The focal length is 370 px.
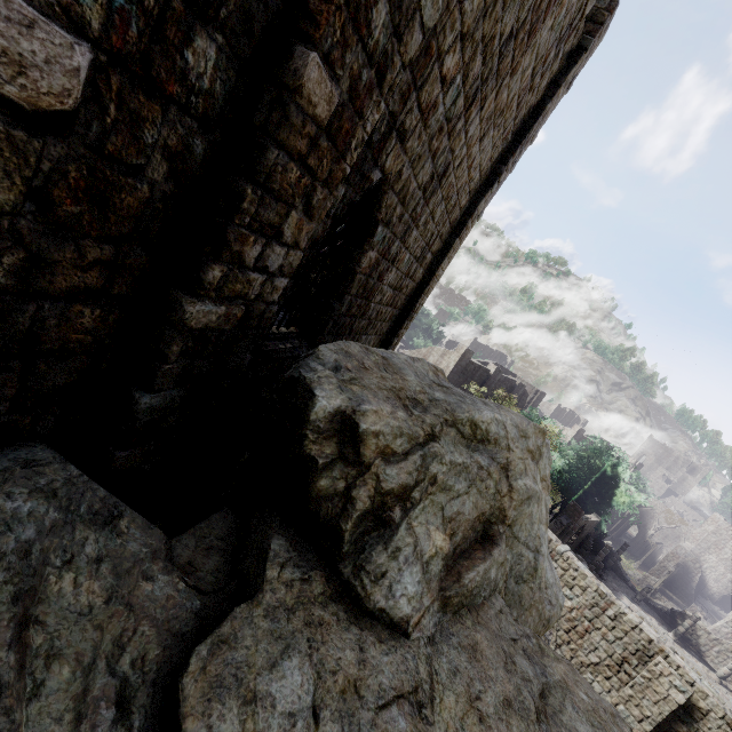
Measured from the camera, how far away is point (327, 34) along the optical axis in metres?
2.52

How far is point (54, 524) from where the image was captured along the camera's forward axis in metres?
2.42

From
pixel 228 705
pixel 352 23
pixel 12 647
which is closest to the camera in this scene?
pixel 12 647

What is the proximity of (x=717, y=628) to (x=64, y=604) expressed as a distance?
2499 inches

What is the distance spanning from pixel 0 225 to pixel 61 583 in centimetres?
212

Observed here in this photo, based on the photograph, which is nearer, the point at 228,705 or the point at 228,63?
the point at 228,705

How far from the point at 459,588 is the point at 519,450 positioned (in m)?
2.69

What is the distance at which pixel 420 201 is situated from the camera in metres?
7.41

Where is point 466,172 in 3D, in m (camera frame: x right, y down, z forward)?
(2.42, -4.68, 8.84)

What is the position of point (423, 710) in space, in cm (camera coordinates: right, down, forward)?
(47, 279, 296)

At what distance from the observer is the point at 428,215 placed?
838cm

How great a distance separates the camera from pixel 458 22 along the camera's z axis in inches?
177

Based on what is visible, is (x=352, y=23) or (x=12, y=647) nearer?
(x=12, y=647)

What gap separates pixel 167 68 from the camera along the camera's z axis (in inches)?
83.3

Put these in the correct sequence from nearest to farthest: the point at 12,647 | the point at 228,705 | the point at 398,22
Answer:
the point at 12,647 → the point at 228,705 → the point at 398,22

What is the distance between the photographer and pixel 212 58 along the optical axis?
7.52 feet

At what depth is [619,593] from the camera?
3503 centimetres

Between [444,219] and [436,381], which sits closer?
[436,381]

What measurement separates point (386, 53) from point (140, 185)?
2373 millimetres

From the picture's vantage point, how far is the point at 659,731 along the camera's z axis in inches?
573

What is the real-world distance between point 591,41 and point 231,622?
570 inches

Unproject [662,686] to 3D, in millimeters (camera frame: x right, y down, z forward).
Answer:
(11860, 12820, 14625)

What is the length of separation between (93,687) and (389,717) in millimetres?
2033
